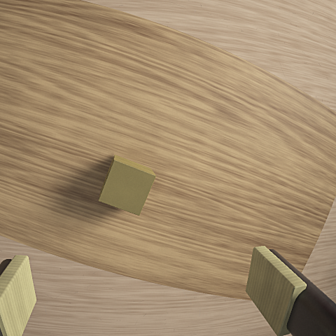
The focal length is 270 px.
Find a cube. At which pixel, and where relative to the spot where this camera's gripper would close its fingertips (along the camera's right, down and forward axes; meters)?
(126, 185), offset (-0.025, -0.037, 0.113)

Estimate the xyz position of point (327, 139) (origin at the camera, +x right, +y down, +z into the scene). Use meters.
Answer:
(0.203, -0.035, 0.307)

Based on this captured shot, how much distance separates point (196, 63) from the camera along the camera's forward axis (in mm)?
263

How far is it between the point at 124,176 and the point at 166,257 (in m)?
0.12

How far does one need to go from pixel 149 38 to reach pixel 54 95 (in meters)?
0.11

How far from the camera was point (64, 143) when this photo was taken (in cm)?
25.2

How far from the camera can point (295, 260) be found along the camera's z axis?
329 mm

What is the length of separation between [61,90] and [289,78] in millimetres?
250

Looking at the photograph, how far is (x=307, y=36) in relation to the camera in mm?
282

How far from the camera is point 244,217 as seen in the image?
11.85 inches

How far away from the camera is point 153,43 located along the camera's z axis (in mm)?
252

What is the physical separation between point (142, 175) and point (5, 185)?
14.7cm

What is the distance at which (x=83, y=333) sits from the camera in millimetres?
293

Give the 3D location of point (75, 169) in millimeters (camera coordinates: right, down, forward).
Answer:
(-91, 2, 258)

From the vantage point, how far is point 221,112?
276 millimetres
